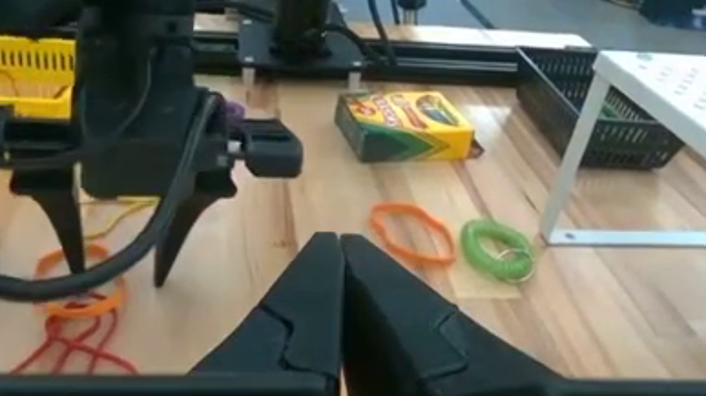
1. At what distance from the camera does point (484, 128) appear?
approx. 22.1in
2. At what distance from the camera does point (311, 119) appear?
approx. 20.8in
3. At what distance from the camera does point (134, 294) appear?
approx. 13.0in
